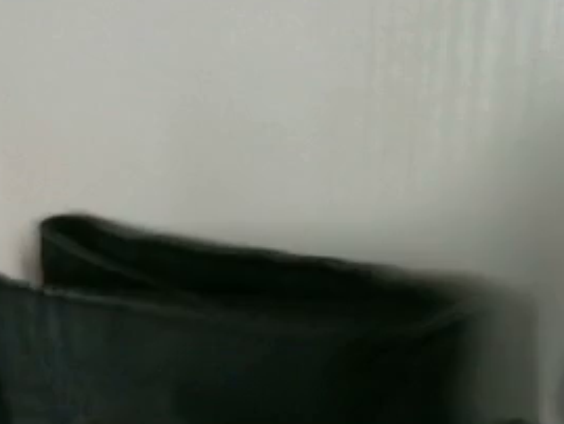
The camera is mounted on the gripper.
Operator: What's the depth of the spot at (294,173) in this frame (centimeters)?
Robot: 18.9 cm
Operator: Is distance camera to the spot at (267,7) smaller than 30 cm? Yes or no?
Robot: Yes
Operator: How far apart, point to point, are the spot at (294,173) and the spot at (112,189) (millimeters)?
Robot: 59 mm
